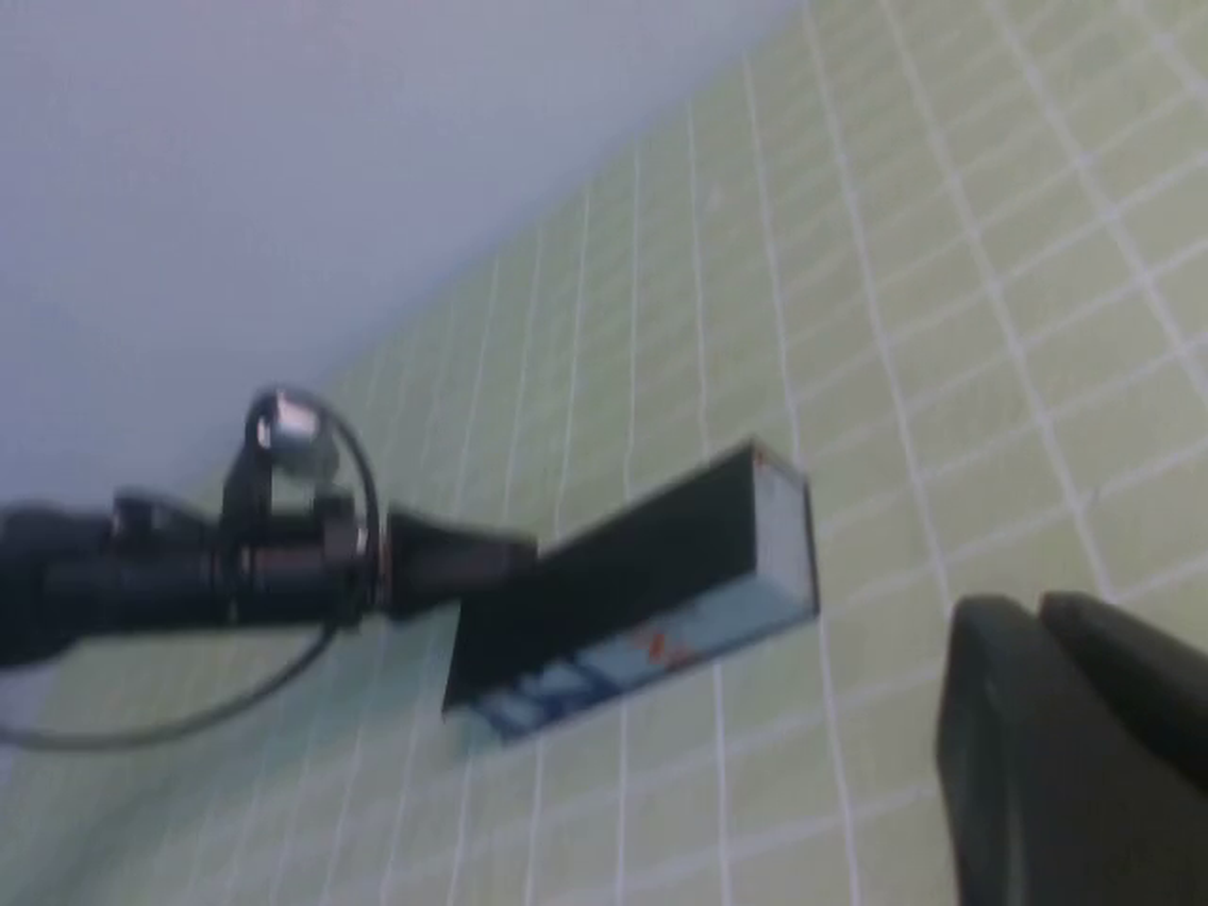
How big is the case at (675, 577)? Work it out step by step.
Physical span ≈ 17.5 cm
Edge pixels: (447, 681), (810, 516)
Span in the image = √((810 - 447)² + (681 - 516)²) = 399 px
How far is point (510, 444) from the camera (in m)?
0.70
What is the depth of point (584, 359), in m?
0.70
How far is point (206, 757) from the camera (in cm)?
76.2
